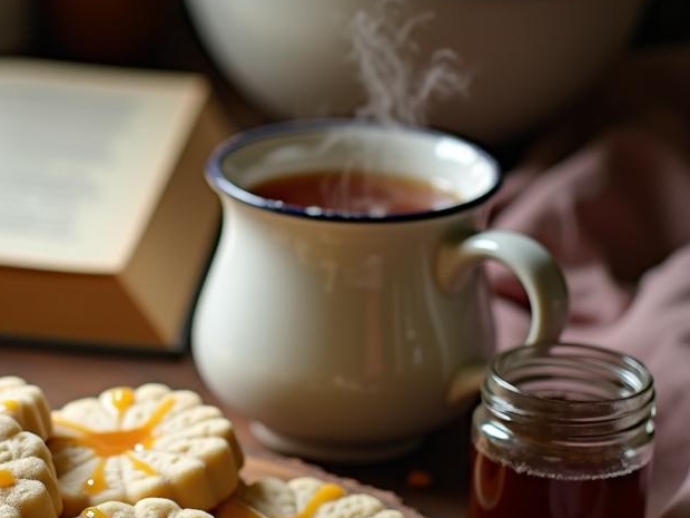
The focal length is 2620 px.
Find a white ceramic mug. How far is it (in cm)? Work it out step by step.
Position in the image: (356, 292)
Opposite edges: (213, 388), (500, 178)
Apparent size = √((500 − 213)² + (388 − 178)²) = 356 px
Physical size ≈ 10.8 cm
Depth = focal length × physical size / apparent size = 2620 × 10.8 / 356 = 79.5 cm
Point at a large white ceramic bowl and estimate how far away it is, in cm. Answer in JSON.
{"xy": [483, 27], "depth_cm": 95.4}
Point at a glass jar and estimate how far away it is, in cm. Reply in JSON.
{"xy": [559, 473], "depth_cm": 72.2}
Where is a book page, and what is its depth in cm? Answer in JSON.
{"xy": [18, 166], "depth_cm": 95.0}
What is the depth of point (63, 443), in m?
0.737
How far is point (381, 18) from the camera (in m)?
0.944
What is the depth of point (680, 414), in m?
0.793
